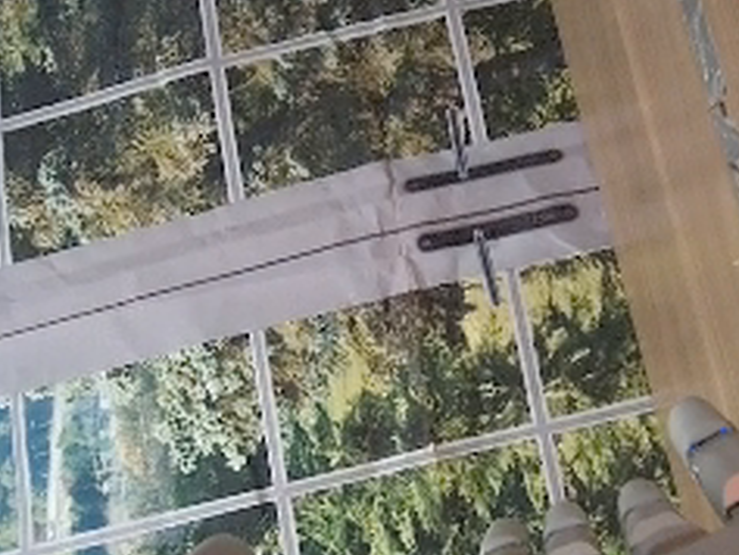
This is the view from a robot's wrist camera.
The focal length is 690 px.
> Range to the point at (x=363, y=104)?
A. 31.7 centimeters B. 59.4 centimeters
B
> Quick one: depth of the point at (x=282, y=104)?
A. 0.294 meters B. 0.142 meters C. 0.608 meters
C
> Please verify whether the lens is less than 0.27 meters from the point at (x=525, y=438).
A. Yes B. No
B
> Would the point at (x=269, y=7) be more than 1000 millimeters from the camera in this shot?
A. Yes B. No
B
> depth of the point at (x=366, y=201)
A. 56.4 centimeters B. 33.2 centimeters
A
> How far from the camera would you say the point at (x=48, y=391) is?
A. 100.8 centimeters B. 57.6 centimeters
B
